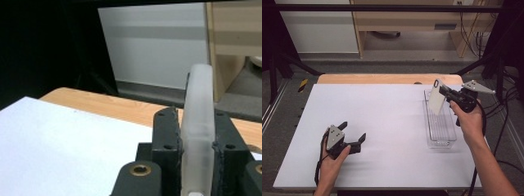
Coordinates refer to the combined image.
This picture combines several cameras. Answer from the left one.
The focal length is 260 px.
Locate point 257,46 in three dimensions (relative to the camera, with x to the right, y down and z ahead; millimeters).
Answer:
(646, -267, 1262)

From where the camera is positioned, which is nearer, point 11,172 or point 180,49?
point 11,172

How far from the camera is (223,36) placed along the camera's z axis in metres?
1.36

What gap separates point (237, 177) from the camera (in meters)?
0.07

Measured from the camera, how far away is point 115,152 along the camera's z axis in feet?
1.36

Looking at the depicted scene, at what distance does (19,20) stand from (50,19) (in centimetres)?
17.2

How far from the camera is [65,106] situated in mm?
597

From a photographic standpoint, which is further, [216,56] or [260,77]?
[260,77]

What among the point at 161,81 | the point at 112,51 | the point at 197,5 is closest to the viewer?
the point at 197,5

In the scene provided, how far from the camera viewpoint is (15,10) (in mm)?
1435

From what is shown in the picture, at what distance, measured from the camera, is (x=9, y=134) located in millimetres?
547

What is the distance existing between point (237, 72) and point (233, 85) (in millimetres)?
132

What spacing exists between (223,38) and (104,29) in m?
0.82

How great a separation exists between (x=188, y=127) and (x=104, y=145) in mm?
367

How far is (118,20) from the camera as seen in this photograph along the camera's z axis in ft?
5.63

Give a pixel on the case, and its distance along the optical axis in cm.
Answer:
[195, 108], 9.1 cm

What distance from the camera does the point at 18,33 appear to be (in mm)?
1461

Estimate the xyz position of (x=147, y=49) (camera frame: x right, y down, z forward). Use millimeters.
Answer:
(114, -308, 1682)
